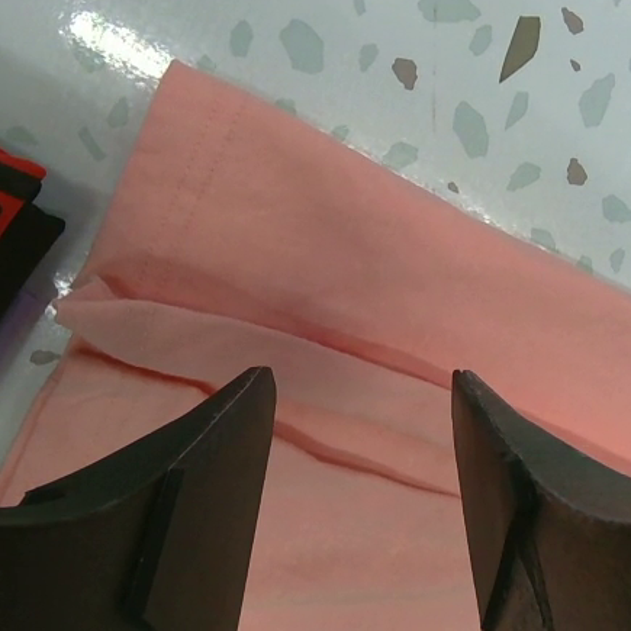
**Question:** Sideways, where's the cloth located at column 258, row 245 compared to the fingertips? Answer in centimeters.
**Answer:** 3.7 cm left

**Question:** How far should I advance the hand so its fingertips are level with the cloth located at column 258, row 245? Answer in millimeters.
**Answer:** ~59 mm

